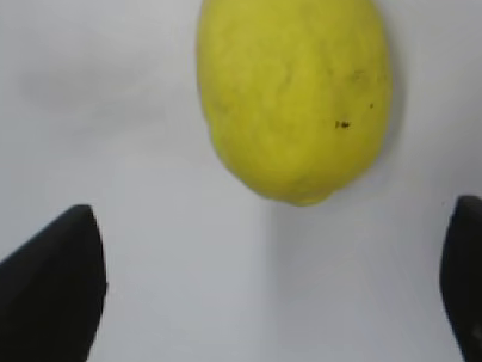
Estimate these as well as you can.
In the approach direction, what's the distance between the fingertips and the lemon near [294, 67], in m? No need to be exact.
0.05 meters along the approach axis.
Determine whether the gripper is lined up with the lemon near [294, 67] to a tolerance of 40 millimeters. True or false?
true
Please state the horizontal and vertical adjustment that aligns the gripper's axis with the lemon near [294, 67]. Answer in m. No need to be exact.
It's 0.01 meters to the right and 0.02 meters up.
